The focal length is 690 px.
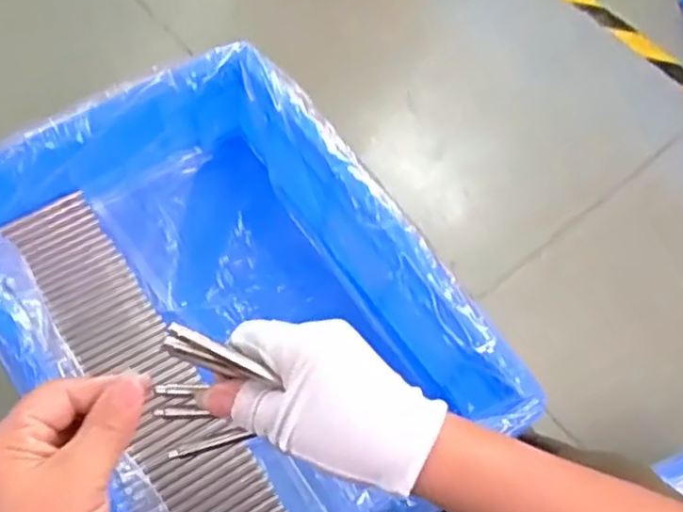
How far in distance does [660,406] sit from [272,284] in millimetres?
704

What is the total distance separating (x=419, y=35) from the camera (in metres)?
1.52

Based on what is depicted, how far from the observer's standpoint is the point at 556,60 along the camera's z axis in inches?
46.08

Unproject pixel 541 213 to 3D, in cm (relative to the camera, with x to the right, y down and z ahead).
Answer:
(29.3, -6.0, 106.6)

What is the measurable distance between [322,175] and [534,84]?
26.57 inches

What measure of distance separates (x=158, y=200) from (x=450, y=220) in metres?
0.53

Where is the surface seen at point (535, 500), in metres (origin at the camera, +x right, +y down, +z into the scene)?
(0.091, 0.116, 0.327)

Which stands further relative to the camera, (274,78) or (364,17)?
(364,17)

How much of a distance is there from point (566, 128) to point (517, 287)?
26.7cm

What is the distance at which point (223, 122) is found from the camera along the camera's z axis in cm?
65.6

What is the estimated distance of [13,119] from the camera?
1.08m

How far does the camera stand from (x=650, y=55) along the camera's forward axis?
1206mm

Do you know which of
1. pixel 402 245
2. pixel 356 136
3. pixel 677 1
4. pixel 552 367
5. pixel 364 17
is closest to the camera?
pixel 402 245

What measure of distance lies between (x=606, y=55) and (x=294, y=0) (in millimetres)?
788

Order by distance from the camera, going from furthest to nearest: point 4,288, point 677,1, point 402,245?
point 677,1 → point 402,245 → point 4,288

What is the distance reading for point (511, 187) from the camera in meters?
1.07

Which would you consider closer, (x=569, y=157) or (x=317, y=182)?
(x=317, y=182)

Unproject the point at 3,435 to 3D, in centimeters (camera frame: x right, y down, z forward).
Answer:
(-15.5, 8.2, 29.5)

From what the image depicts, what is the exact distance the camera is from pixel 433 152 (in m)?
1.11

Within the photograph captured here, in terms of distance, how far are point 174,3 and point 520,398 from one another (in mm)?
1686

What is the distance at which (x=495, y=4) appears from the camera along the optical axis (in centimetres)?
135.5

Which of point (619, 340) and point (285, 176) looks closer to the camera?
point (285, 176)

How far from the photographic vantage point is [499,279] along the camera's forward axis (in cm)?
103.7
